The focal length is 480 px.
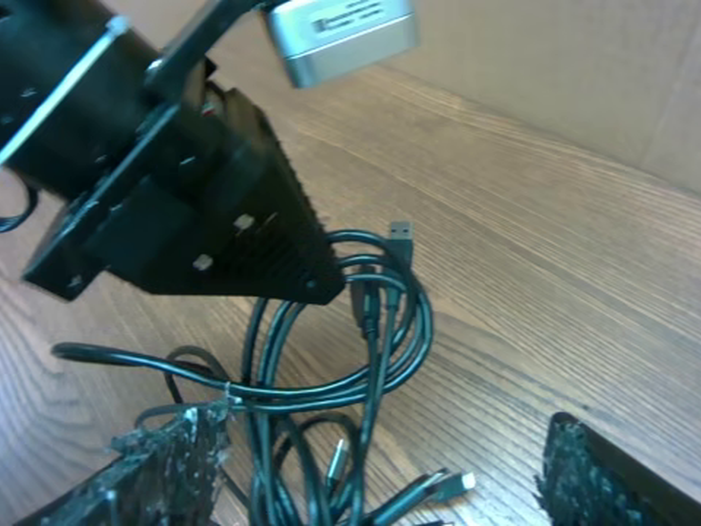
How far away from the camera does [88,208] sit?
13.2 centimetres

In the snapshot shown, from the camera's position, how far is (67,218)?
0.14 meters

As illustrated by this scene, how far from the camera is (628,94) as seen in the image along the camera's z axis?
0.44 metres

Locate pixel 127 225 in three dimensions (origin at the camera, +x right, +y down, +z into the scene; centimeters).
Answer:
(-6.3, -1.1, 13.9)

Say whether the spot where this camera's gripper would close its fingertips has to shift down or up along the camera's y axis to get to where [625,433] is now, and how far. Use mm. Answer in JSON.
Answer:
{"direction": "down", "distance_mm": 86}

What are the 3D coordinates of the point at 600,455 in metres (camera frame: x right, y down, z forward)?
(0.039, 0.030, 0.071)

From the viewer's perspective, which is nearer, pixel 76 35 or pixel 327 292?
pixel 76 35

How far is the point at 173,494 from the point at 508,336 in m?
0.35

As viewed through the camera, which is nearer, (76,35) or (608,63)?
(76,35)

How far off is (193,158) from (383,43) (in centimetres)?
6.8

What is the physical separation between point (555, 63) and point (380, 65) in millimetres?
289

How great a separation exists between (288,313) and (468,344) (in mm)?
207

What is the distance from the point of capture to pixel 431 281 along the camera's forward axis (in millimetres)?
433

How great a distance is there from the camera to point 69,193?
138 millimetres

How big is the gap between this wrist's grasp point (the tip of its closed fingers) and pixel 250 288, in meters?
0.10

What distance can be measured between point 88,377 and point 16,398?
6.5cm

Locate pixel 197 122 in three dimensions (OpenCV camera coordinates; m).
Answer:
(-0.041, -0.038, 0.130)

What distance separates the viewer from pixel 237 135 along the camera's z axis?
14.2 cm

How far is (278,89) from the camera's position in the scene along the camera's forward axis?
0.70m

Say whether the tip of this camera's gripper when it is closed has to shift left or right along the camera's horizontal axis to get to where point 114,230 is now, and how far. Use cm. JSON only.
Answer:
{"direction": "left", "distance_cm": 7.3}

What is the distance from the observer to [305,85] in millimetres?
147

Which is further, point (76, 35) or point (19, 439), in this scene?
point (19, 439)

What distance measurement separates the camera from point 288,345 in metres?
0.42

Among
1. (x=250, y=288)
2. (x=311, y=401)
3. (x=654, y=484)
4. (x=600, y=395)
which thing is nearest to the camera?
(x=654, y=484)

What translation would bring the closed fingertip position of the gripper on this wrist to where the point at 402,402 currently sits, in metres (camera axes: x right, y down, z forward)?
(0.034, 0.074, 0.272)

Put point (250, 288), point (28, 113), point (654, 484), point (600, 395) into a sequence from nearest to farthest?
point (654, 484) < point (28, 113) < point (250, 288) < point (600, 395)

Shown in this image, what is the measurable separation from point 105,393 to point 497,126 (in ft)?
1.62
